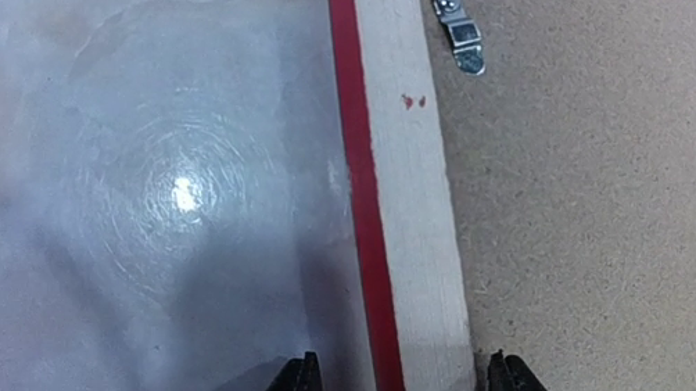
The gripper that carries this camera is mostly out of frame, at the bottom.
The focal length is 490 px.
The small metal turn clip @ (459, 50) — left of the gripper or not? Reply YES or NO.
Answer: NO
What's the depth to the small metal turn clip @ (459, 50)?
Answer: 118 mm
